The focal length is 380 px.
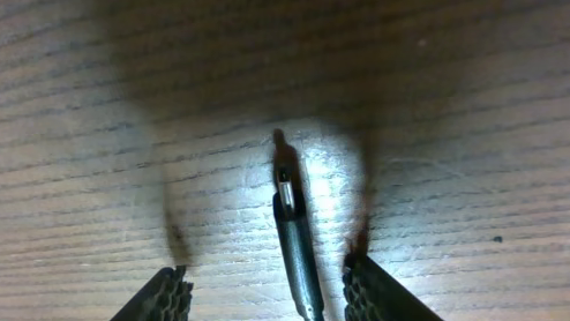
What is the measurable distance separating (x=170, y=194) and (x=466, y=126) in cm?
6.1

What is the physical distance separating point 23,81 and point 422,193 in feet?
0.27

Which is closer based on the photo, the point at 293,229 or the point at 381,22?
the point at 381,22

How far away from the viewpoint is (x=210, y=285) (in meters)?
0.10

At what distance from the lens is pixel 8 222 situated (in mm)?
88

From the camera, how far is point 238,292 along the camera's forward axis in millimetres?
104

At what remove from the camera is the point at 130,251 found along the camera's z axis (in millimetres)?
94

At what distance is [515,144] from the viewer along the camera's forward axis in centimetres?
7.3

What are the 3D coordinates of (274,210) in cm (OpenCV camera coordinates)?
(-0.3, 1.1, 8.4)

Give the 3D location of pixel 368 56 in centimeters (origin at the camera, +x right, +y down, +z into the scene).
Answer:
(1.3, -1.7, 6.2)

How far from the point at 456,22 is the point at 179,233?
7.1 cm

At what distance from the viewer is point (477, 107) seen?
6.8 cm

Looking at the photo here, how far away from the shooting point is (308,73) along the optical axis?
6.4 cm

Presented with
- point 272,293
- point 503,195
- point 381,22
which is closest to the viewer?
point 381,22

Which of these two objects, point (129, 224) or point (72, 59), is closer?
point (72, 59)

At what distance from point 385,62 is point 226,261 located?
2.43 inches

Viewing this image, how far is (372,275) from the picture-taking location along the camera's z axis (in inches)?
3.34

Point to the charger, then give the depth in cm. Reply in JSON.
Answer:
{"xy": [292, 243], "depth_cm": 8.6}
